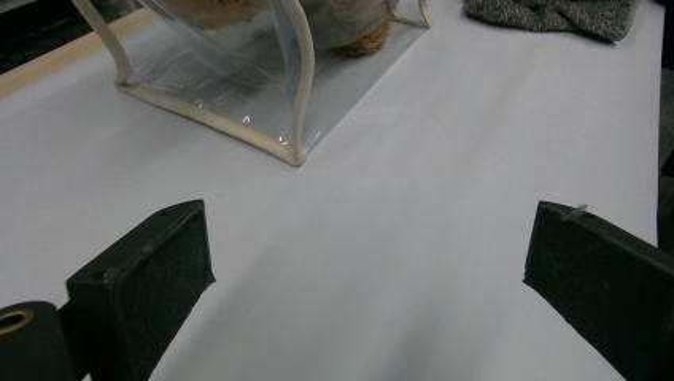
Where in the image do you see the bag, and how far from the camera (in mm)?
Answer:
(239, 88), 315 mm
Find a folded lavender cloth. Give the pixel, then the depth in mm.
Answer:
Not in view.
Could you check if point (582, 265) is closer to the camera than 50 mm?
Answer:
No.
How far away does point (526, 292) sit from the point where this was shot? Report lengths in mm. Roughly is fine.
Answer:
190
